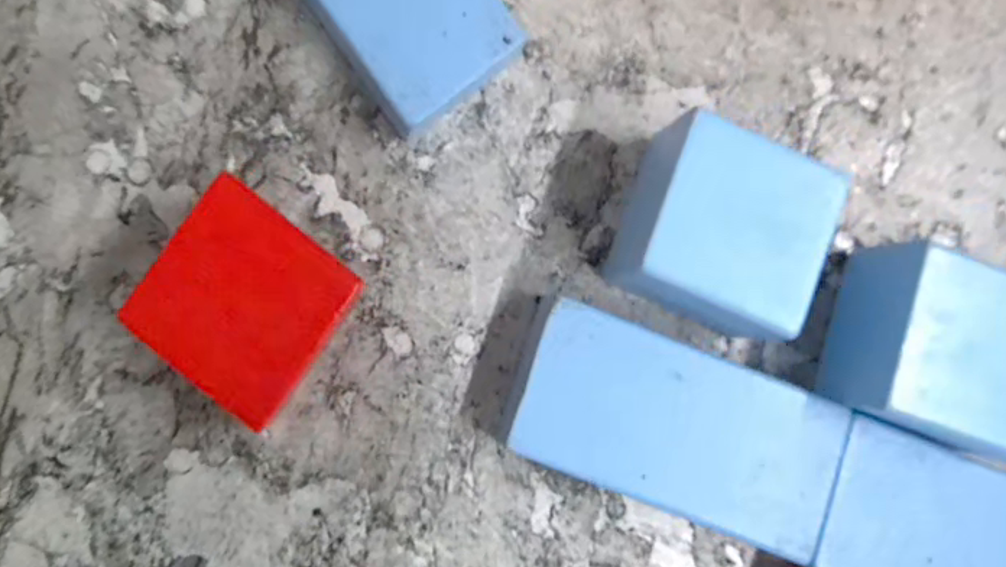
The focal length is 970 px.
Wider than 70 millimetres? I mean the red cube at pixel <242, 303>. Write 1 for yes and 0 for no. 0
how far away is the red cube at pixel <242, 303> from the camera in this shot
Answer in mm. 153
